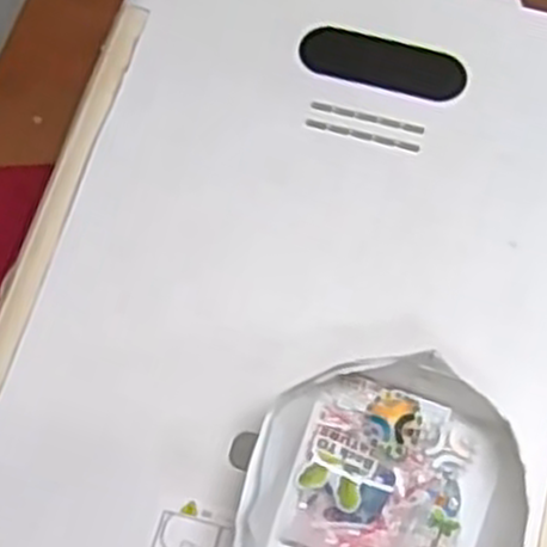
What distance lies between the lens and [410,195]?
0.65 metres

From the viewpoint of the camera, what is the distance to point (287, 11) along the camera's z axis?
0.72 m

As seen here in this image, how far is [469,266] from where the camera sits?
630 millimetres

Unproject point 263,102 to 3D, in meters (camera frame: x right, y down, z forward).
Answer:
(-0.007, -0.122, 0.688)

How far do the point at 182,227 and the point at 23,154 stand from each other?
30.3 centimetres

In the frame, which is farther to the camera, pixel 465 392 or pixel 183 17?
pixel 183 17

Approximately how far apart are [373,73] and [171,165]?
16.2 cm

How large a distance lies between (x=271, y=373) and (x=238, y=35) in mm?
262

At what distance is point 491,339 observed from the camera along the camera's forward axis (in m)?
0.61

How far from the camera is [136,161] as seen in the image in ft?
2.19

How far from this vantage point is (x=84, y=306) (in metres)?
0.63

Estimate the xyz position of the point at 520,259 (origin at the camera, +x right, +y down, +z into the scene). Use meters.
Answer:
(0.167, -0.009, 0.630)

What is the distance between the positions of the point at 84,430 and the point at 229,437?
9.2 centimetres

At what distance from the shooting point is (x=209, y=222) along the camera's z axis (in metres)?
0.65

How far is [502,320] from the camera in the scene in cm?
61.4

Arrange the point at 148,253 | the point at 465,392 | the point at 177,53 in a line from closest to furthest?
1. the point at 465,392
2. the point at 148,253
3. the point at 177,53

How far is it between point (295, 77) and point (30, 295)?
0.24 meters

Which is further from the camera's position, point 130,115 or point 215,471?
point 130,115

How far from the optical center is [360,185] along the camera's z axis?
65.8 cm

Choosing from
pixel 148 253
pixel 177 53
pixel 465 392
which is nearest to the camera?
pixel 465 392

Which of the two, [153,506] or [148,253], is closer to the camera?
[153,506]

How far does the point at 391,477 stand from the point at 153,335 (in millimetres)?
181

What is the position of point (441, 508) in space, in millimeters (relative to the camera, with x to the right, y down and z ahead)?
(100, 140, 549)
